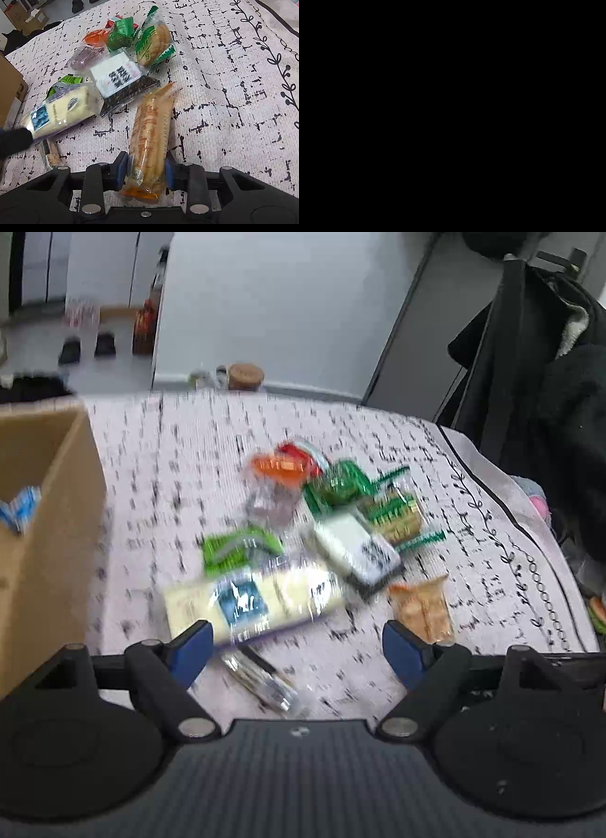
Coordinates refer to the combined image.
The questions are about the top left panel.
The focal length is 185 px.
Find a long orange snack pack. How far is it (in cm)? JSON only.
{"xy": [151, 137], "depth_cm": 13.0}
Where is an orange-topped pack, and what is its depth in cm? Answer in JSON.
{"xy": [96, 38], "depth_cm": 25.6}
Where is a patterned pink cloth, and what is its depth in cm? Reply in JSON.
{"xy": [239, 72], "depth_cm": 17.2}
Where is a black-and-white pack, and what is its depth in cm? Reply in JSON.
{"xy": [122, 82], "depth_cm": 18.9}
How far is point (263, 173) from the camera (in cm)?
12.0
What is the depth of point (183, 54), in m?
0.187
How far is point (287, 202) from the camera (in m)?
0.048
